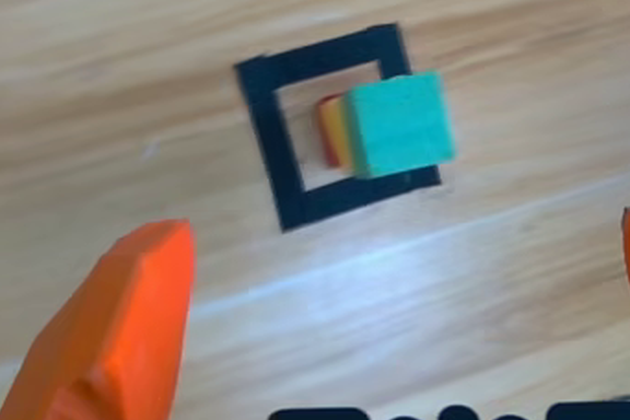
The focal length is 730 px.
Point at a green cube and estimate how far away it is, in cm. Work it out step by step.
Position in the image: (396, 118)
Opposite edges: (349, 134), (446, 115)
Apparent span = √((446 − 349)² + (134 − 115)²) = 99 px
Physical span ≈ 4.5 cm
Distance = focal length × physical span ÷ apparent span = 730 × 4.5 ÷ 99 = 33.2 cm
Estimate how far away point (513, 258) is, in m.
0.453
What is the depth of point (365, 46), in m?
0.436
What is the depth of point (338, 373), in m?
0.436
